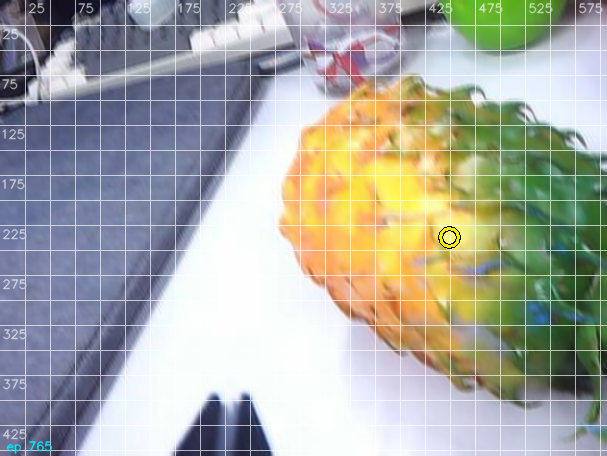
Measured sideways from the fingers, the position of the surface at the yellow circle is 2.1 in right.
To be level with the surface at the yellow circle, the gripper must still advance 3.9 in.
